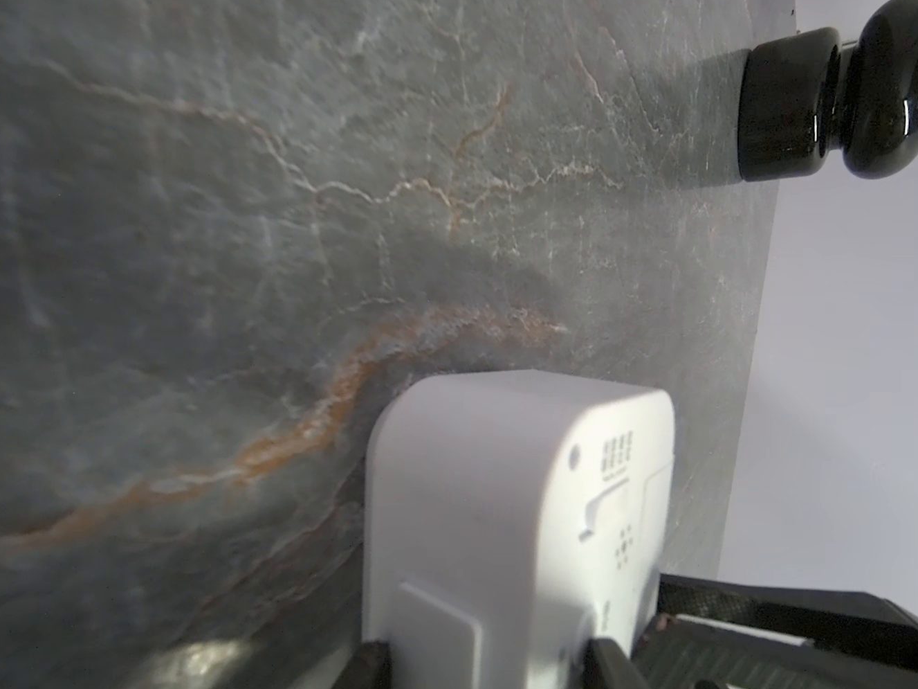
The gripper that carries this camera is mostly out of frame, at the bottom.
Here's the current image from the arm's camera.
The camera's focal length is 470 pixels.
forward gap from the jaw tips along the gripper's pointing direction to the black pot seen at (884, 102) - 28.6 centimeters.
the black pot seen at (884, 102) lateral displacement relative to the gripper - Right 26.2 centimeters.
Hand cam up/down from the gripper's centerline for the black pot seen at (884, 102) - Up.
